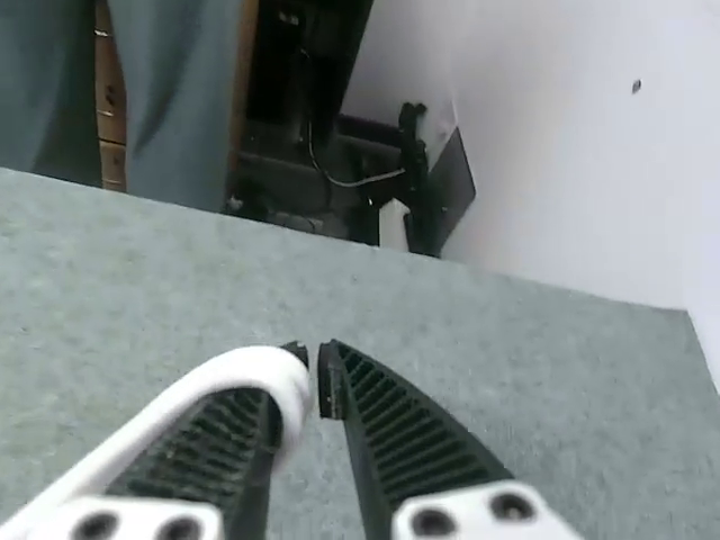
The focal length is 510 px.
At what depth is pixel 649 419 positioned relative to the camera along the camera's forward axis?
0.451 meters

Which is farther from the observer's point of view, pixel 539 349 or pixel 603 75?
pixel 603 75

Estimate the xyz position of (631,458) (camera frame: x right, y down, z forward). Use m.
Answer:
(0.230, 0.160, 0.423)

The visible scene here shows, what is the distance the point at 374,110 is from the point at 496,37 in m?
0.599

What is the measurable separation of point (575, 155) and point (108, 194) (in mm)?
676

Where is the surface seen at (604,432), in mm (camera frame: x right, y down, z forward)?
(212, 141, 431)

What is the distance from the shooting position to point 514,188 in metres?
0.969

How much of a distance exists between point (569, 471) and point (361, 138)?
4.358ft

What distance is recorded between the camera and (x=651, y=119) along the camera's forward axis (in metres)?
0.666

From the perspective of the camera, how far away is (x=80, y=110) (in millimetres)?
856

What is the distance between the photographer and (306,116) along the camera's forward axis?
1.584 meters

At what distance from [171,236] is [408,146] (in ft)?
3.710

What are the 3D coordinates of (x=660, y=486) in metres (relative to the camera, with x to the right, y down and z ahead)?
(0.250, 0.181, 0.414)

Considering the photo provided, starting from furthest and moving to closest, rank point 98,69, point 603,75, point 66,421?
point 98,69 → point 603,75 → point 66,421

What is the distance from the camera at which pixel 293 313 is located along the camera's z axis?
42.0 cm

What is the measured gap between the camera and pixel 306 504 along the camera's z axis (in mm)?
339

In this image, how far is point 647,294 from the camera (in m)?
0.631

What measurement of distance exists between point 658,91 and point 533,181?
0.889ft

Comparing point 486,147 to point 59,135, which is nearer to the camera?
point 59,135

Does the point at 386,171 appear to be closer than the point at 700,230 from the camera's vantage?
No

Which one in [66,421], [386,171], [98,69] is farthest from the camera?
[386,171]

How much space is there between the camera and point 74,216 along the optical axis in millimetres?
419

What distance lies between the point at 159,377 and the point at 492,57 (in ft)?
3.419
